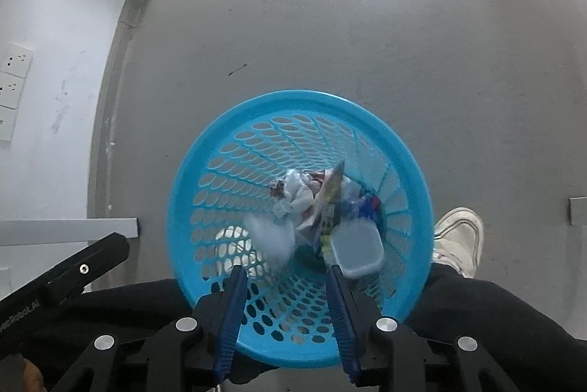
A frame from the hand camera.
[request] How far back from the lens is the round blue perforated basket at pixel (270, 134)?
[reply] about 31.2 centimeters
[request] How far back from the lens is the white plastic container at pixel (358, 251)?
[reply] about 33.6 centimeters
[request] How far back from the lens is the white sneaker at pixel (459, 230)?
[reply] about 35.5 centimeters
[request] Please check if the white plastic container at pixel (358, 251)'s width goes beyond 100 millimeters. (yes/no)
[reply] no
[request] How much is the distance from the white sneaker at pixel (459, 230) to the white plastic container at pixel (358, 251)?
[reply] about 16.9 centimeters
